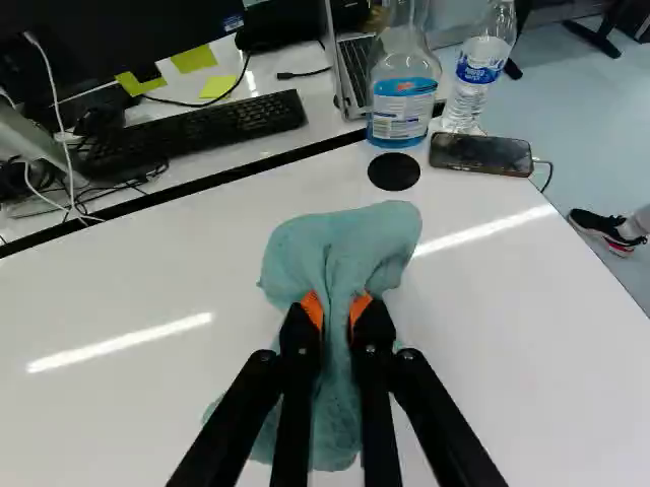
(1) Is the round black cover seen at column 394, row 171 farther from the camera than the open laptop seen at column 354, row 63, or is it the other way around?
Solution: open laptop
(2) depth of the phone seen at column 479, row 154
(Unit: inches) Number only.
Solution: 16.1
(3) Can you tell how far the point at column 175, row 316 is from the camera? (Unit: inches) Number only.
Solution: 13.5
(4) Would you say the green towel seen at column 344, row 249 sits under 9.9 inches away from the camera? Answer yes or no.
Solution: Yes.
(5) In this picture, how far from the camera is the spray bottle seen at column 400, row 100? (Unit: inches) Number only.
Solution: 14.4
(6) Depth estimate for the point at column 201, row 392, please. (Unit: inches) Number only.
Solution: 11.6
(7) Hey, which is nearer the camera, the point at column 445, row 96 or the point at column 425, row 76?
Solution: point at column 425, row 76
